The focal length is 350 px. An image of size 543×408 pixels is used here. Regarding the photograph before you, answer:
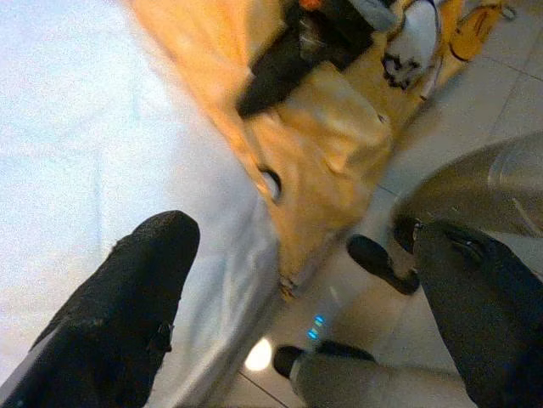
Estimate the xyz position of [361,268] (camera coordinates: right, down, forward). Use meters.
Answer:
(0.202, 0.140, 0.795)

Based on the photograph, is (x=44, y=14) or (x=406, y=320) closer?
(x=44, y=14)

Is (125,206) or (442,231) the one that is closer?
(442,231)

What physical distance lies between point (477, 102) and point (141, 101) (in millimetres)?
970

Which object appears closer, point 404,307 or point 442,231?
point 442,231

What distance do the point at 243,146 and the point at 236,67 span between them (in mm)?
58

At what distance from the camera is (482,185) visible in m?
0.351

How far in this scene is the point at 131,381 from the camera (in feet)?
0.213

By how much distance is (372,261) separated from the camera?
0.781 meters

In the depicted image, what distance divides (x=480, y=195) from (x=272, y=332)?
0.531m

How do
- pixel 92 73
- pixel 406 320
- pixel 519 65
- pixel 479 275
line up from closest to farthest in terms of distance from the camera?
pixel 479 275, pixel 92 73, pixel 406 320, pixel 519 65

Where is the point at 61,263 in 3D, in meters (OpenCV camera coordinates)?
(-0.137, 0.036, 0.225)

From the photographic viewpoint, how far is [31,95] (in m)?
0.260

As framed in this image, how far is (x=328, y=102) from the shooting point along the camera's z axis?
0.931ft

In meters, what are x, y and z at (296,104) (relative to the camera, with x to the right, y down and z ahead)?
(0.018, -0.079, 0.269)

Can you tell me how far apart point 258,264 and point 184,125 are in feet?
0.429

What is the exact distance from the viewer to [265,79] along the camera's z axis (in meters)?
0.235

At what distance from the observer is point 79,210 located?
0.768ft

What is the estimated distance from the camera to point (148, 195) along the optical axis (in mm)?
243

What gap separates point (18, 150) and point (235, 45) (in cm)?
17.2

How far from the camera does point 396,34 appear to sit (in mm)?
317

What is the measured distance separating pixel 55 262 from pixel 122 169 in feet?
0.243

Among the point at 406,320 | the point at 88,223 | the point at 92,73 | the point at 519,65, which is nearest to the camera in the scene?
the point at 88,223
